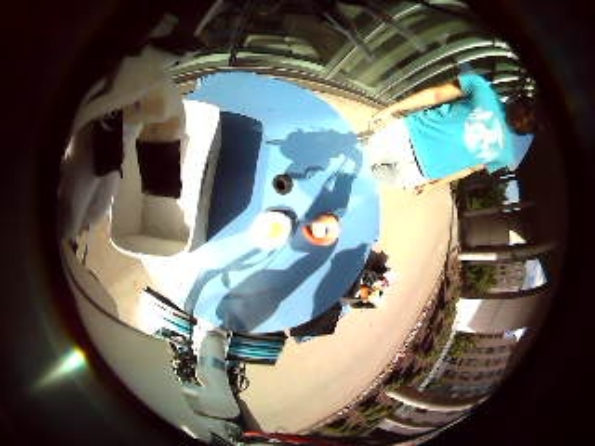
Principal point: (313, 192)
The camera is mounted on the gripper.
deeper of the point at (311, 298) and the point at (409, 313) = The point at (409, 313).
farther from camera (the point at (406, 235) vs the point at (218, 303)) = The point at (406, 235).
estimated depth of the point at (387, 168) = 787mm.
